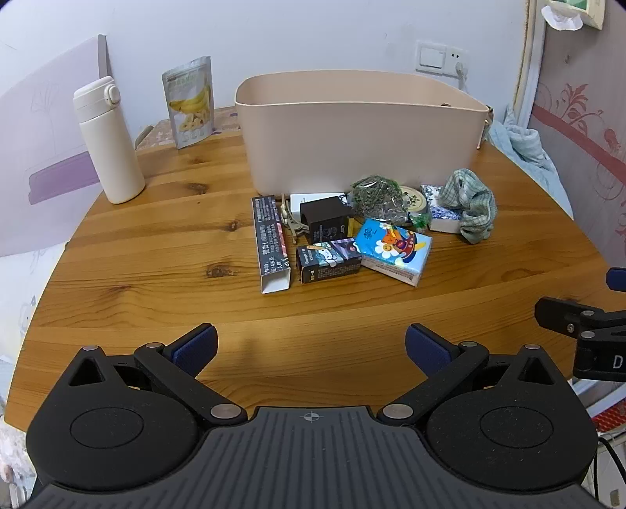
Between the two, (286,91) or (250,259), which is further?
(286,91)

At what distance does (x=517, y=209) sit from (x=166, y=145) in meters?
0.617

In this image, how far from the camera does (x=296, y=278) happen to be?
0.252 meters

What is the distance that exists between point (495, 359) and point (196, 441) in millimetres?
93

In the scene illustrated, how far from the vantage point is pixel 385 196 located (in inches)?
10.96

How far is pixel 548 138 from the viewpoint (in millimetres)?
619

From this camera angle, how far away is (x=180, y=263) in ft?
0.882

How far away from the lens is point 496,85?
2.168ft

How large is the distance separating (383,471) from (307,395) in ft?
0.486

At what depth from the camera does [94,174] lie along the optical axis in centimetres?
58.0

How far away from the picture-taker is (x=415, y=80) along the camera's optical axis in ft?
1.305

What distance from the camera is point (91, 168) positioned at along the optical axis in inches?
22.44

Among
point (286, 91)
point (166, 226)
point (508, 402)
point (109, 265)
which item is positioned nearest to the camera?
point (508, 402)

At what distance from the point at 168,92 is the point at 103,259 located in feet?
0.990

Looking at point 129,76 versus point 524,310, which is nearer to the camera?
point 524,310

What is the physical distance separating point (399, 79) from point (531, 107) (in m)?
0.646

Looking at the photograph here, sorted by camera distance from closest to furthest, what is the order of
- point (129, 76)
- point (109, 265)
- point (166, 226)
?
1. point (109, 265)
2. point (166, 226)
3. point (129, 76)

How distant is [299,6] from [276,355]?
0.714 metres

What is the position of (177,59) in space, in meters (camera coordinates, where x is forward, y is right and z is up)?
(0.534, -0.328, 0.478)

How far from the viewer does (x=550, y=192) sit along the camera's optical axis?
51.1cm

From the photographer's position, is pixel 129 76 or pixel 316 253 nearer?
pixel 316 253

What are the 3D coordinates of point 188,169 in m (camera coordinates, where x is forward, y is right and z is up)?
(0.411, -0.192, 0.134)

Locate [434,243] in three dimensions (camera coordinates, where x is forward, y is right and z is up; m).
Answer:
(0.280, 0.126, 0.013)
